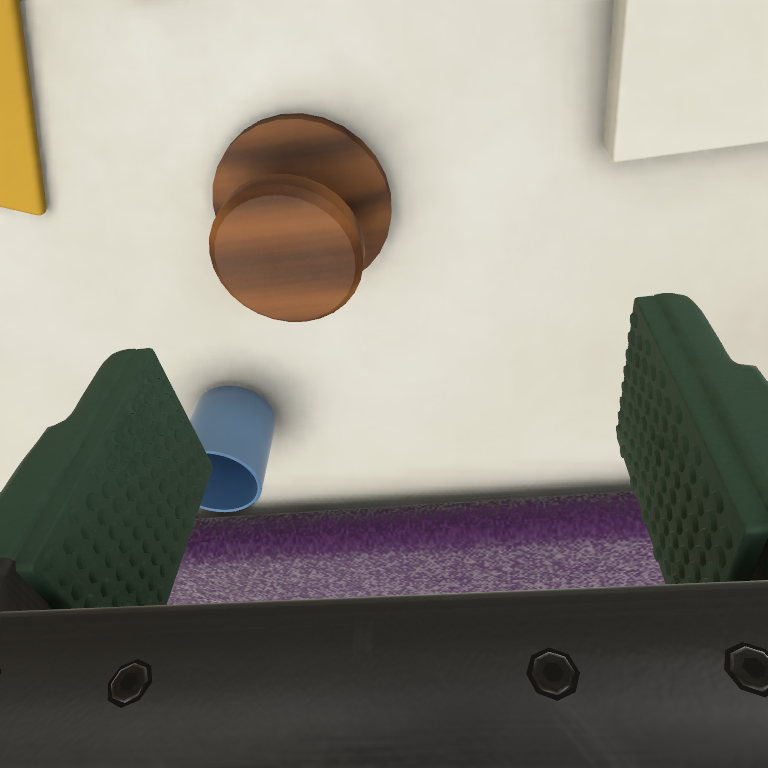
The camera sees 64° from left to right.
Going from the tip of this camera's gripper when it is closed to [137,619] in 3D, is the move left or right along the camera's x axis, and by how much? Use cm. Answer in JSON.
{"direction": "left", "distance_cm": 3.0}

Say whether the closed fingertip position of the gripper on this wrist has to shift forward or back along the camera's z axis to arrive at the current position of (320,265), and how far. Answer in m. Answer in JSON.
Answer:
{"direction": "forward", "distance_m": 0.197}

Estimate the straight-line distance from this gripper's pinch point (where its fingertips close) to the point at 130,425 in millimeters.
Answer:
53

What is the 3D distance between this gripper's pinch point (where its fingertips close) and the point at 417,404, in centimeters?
36.0

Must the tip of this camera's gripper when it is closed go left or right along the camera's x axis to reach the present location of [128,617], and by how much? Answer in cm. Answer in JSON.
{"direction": "left", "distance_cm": 3.1}

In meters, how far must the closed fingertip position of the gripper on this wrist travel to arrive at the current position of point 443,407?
0.363

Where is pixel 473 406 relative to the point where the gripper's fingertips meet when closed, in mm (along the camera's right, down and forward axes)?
(70, 16, 357)

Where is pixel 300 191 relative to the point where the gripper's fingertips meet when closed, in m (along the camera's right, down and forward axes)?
(-0.044, -0.098, 0.172)

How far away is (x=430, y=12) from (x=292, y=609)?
326 millimetres

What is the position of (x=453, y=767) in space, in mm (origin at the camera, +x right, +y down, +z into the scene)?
(6, 34, 53)

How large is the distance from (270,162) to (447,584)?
1.330 ft

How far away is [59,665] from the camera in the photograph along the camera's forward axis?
0.218 feet

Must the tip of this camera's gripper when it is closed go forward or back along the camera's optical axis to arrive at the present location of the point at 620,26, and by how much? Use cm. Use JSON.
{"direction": "forward", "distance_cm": 16.4}

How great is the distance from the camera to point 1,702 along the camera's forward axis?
0.211 ft

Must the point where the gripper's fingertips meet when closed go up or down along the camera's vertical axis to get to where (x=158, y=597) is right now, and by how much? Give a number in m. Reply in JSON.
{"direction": "down", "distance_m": 0.040}

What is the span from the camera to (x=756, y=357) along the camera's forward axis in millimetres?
444

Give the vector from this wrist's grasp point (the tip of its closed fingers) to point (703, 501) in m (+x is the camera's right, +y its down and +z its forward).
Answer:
(0.043, 0.015, -0.045)

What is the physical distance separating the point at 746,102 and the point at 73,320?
44.7 cm

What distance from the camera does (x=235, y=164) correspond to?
355mm

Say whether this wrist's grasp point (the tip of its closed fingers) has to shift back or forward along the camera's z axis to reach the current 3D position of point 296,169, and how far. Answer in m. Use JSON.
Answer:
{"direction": "forward", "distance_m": 0.220}
